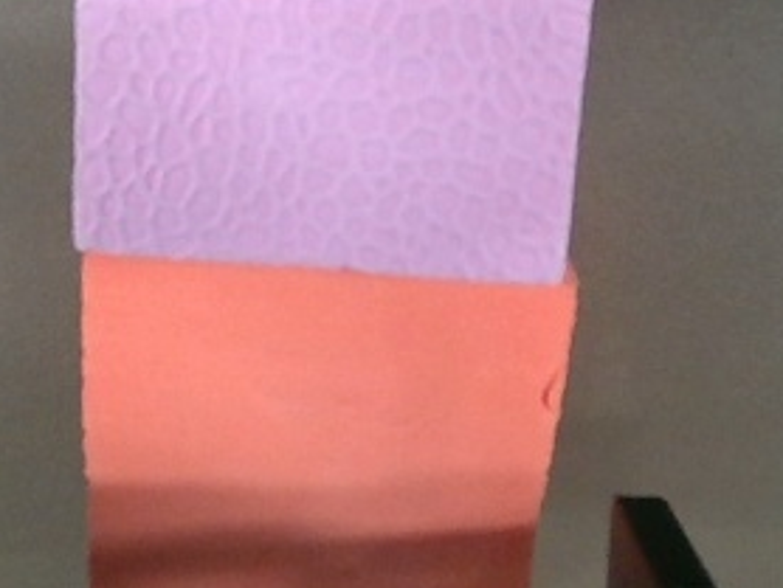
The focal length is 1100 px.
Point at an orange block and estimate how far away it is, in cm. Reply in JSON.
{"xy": [319, 479], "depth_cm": 14.0}
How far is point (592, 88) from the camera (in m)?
0.184
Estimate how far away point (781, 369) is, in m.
0.194
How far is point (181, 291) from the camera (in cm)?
13.4
